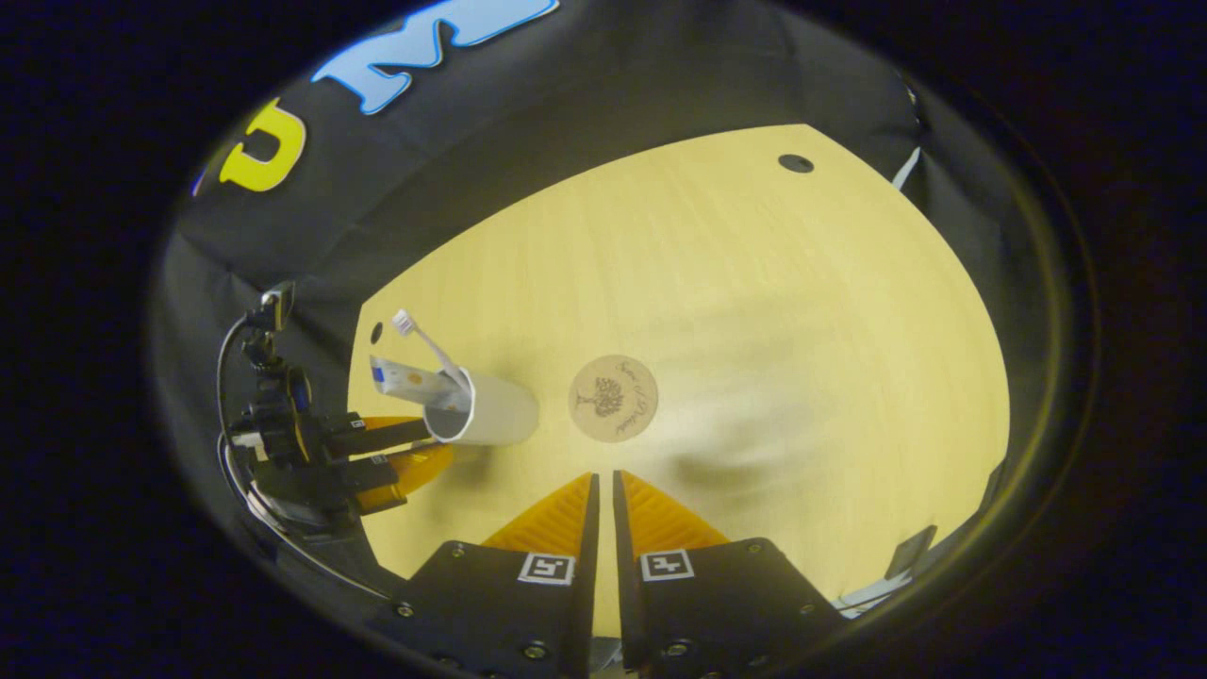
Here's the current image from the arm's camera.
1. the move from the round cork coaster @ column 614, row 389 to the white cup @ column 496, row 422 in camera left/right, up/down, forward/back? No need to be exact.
left 11 cm / down 3 cm / back 4 cm
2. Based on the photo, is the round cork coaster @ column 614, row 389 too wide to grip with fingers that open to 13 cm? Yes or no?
no
